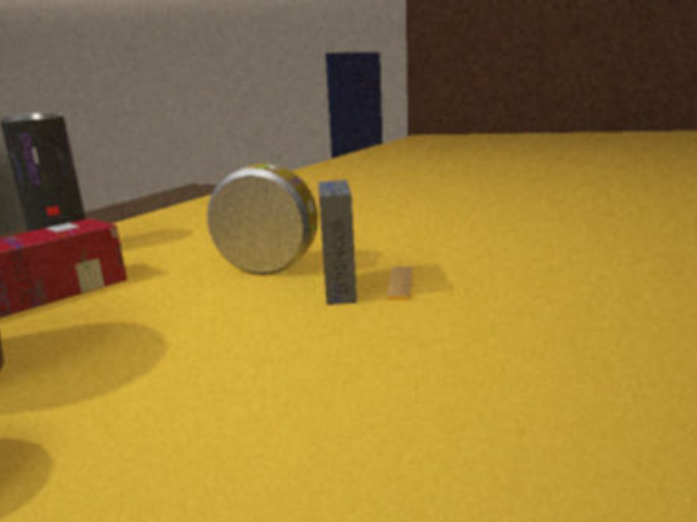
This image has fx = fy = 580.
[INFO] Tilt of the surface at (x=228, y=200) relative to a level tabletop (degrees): 90
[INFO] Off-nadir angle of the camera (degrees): 73
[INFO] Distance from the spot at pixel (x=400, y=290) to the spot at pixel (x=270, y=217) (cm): 11.6
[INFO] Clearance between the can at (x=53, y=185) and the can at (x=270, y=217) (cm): 15.3
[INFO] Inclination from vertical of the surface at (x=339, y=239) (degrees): 0
